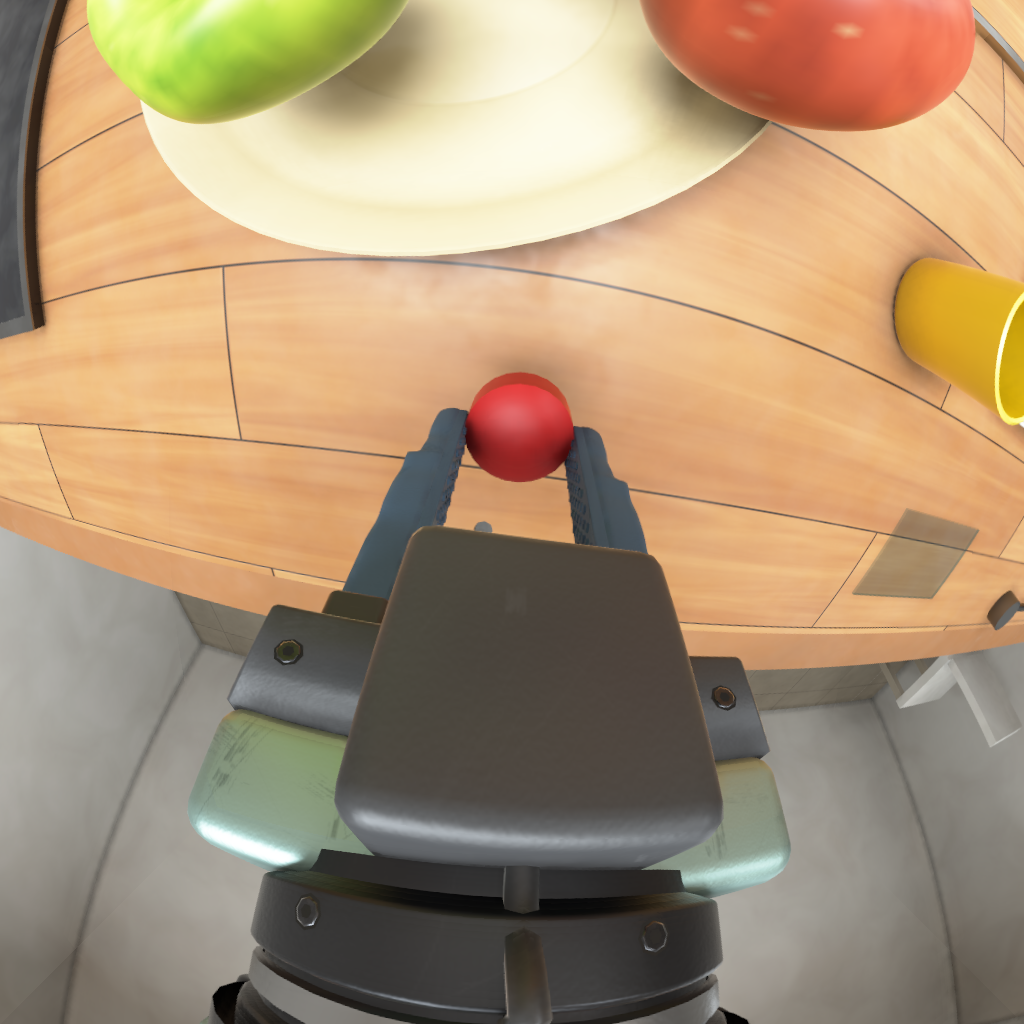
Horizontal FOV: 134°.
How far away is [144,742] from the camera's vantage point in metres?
1.41

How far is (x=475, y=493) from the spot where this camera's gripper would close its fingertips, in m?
0.12

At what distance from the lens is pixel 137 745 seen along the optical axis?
4.447ft

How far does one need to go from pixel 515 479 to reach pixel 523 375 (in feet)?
0.13

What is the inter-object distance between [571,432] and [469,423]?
37 millimetres

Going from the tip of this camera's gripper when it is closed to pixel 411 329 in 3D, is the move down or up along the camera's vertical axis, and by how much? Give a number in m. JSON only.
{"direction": "up", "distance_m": 0.070}

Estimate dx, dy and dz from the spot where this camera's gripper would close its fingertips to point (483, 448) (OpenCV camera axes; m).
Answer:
(-0.012, 0.006, -0.011)

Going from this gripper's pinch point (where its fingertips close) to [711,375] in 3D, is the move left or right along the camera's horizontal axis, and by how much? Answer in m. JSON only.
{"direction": "right", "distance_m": 0.112}

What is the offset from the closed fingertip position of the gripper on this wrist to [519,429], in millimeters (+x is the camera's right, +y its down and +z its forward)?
(0, 0, -17)

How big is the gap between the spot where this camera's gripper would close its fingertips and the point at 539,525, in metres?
0.13

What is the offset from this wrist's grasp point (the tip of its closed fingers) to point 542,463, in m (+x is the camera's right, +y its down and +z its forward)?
(0.009, 0.011, -0.009)

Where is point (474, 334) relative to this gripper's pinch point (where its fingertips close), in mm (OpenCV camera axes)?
(-22, -65, 53)

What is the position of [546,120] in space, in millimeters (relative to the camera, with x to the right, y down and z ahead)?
(16, -177, 141)

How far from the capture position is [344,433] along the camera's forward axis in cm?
25.5

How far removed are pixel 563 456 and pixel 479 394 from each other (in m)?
0.04

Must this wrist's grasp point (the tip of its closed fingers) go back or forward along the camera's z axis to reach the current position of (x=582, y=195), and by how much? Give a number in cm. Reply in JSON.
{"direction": "back", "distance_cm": 2.4}

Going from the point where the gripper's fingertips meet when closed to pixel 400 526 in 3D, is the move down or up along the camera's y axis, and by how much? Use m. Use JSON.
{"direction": "down", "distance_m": 0.032}

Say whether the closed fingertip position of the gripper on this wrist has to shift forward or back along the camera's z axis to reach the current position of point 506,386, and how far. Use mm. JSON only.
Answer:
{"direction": "back", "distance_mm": 20}

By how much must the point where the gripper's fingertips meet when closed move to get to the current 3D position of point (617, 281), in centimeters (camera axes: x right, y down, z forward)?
(5.2, -8.9, 3.2)

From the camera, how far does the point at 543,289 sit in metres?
0.20
